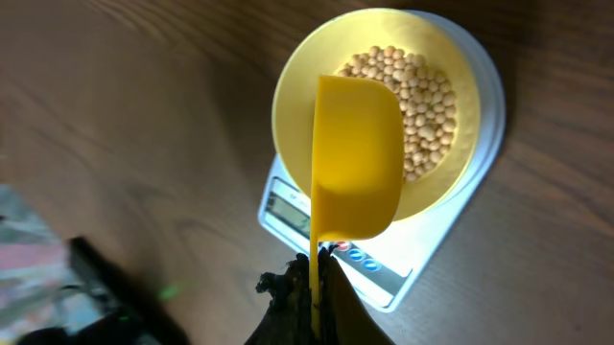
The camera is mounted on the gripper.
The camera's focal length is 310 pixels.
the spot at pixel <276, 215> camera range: 300 mm
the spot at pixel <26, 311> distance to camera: 939 mm
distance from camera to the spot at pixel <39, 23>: 511 mm
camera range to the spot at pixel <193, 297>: 417 mm
